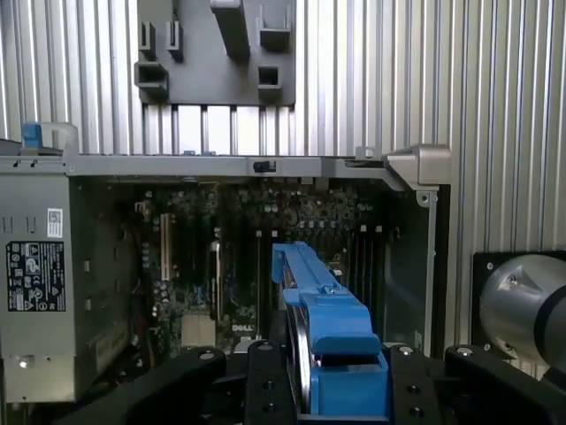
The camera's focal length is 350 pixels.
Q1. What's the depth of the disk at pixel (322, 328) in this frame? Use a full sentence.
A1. Along the camera's viewing axis, the disk at pixel (322, 328) is 10.3 cm out.

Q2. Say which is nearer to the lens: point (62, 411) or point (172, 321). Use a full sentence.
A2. Of point (172, 321) and point (62, 411), the one nearer the lens is point (62, 411).

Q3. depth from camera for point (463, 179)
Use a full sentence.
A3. Measured from the camera, point (463, 179) is 48.7 cm away.

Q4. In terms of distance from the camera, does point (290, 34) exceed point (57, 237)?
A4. Yes.

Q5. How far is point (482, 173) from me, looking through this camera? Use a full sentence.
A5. Seen from the camera, point (482, 173) lies at a depth of 48.8 cm.

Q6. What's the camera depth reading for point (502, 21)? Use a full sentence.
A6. Measured from the camera, point (502, 21) is 47.5 cm away.

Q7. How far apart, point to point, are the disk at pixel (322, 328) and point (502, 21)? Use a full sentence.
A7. distance from the disk at pixel (322, 328) to point (502, 21) is roughly 56.0 cm

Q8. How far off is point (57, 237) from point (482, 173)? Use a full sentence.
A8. Measured in 3D, the distance from point (482, 173) to point (57, 237) is 52.3 cm.

